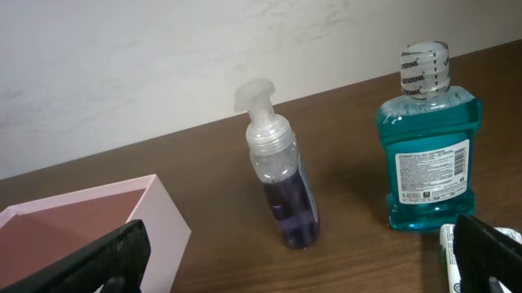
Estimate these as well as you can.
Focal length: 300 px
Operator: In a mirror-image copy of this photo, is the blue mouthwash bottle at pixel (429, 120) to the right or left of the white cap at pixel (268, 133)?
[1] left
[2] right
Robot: [1] left
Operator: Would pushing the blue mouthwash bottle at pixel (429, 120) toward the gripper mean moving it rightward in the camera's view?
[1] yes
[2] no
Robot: [2] no
